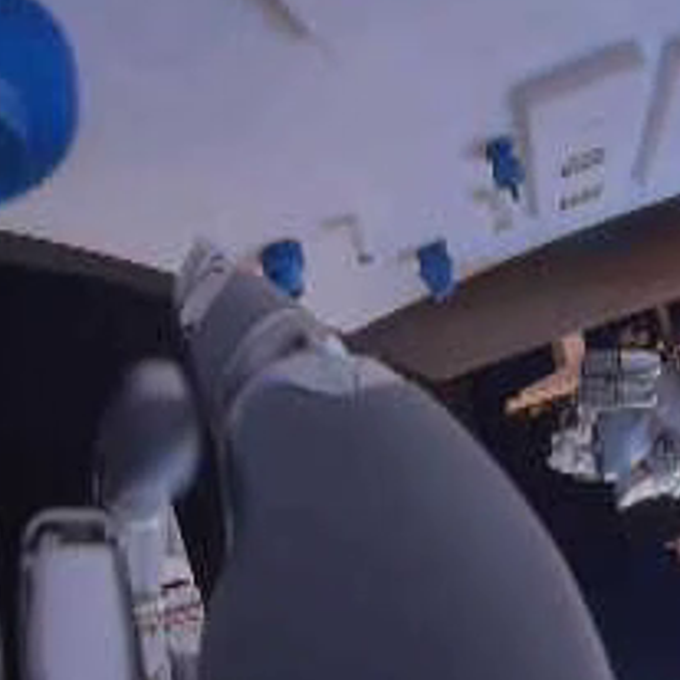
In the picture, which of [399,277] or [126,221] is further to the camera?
[399,277]

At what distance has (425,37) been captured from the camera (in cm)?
13.2

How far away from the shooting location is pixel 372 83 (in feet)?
0.479

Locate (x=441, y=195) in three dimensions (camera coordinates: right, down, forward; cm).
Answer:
(5.2, -5.9, 22.5)

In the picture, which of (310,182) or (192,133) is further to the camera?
(310,182)

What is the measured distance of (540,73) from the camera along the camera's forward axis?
0.158 metres

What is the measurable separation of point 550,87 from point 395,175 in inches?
2.82

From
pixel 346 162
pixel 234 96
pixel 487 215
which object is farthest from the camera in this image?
pixel 487 215

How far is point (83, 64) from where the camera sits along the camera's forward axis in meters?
0.099

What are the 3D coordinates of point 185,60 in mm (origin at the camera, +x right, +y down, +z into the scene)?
(-39, -64, 113)

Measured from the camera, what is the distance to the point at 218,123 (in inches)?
5.49

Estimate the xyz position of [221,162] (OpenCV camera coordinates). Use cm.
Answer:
(-4.1, -5.3, 15.7)

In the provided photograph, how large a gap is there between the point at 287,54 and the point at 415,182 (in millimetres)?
97

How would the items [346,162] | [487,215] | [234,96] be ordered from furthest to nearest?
[487,215], [346,162], [234,96]

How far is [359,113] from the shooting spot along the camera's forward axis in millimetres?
157

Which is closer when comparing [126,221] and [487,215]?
[126,221]

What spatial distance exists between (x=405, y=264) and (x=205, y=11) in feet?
0.662

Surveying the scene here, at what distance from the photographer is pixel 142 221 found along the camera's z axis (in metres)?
0.169

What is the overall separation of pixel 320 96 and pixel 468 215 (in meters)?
0.131

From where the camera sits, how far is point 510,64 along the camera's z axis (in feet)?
0.494

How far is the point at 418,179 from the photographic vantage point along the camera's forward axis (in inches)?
8.13

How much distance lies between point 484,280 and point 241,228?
8.73 inches

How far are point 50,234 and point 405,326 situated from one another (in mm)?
322
